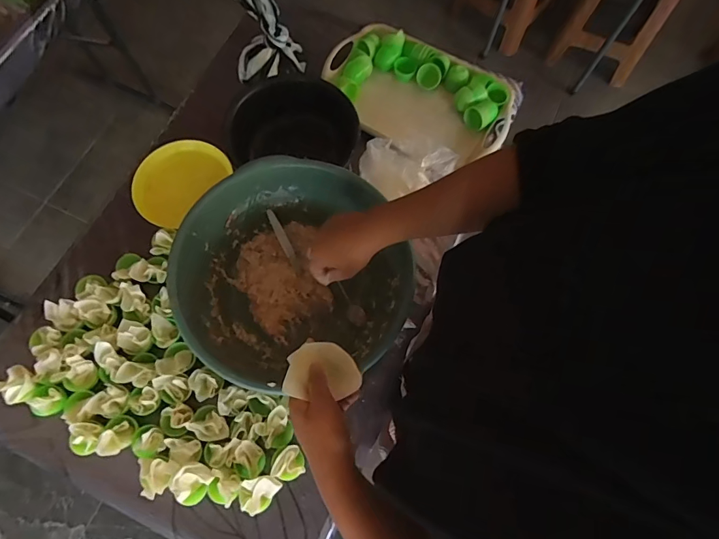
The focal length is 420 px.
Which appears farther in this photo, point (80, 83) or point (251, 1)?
point (80, 83)

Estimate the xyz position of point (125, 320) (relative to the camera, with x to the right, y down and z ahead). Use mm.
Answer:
(-368, 79, 657)

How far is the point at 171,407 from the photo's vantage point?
63.2cm

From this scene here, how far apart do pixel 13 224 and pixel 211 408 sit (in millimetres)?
1464

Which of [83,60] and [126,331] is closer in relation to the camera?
[126,331]

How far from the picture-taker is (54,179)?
61.75 inches

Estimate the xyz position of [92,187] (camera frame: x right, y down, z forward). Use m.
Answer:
(-0.985, -0.303, 1.543)

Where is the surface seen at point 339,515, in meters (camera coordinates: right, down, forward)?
(-0.018, 0.228, 0.387)

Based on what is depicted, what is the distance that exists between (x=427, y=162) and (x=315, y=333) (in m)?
0.35

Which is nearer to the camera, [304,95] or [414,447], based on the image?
[414,447]

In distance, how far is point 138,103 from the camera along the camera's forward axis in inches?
66.99

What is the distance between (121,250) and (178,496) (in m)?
0.44

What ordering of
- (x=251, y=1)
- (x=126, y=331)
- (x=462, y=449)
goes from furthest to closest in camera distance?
(x=251, y=1), (x=126, y=331), (x=462, y=449)

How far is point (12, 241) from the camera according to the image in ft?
5.14

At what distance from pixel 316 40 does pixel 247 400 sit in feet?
2.52

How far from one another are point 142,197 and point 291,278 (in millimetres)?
327

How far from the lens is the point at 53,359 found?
2.127 ft

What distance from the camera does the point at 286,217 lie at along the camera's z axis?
0.75 m

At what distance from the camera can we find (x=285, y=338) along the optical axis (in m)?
0.70

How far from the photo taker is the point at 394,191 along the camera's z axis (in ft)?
2.35

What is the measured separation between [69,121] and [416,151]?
1.69 metres

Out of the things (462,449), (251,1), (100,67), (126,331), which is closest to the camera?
(462,449)

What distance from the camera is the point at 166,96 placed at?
1.66 metres
